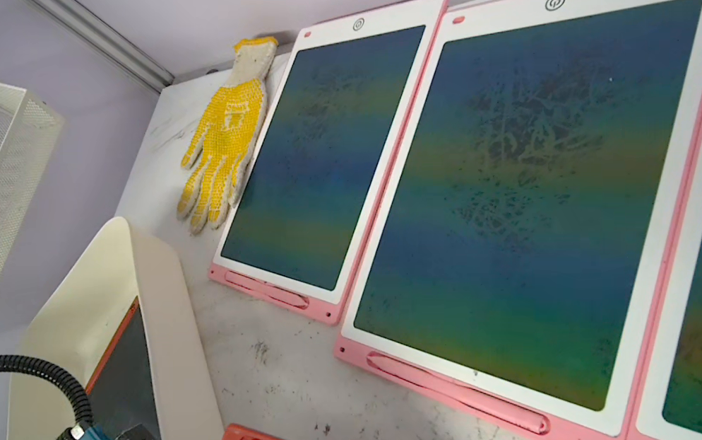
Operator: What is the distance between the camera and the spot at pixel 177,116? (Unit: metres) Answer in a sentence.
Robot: The camera is 0.693m from the spot at pixel 177,116.
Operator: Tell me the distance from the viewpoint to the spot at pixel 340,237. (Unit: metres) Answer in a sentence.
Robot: It's 0.403m away.
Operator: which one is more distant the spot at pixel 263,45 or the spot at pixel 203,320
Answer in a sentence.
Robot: The spot at pixel 263,45 is more distant.
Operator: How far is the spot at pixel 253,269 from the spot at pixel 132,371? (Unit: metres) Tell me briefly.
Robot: Around 0.194m, point to point.
